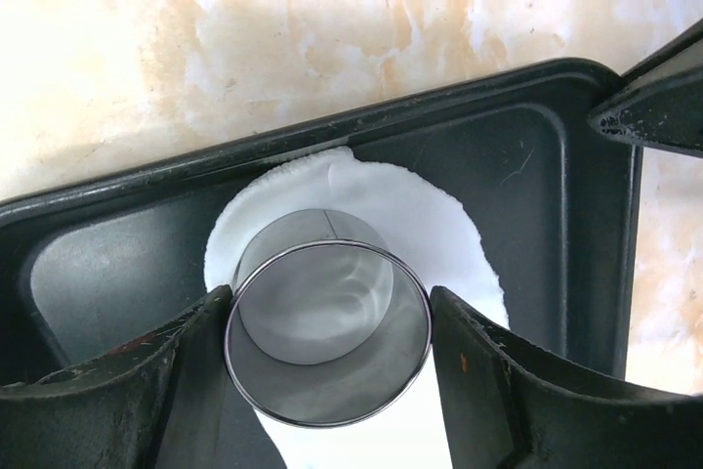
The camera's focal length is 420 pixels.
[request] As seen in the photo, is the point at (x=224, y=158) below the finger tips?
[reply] nope
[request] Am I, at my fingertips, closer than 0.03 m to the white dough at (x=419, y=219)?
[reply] nope
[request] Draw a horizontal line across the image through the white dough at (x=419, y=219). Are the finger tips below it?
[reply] yep
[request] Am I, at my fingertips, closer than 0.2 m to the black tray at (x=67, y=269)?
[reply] yep
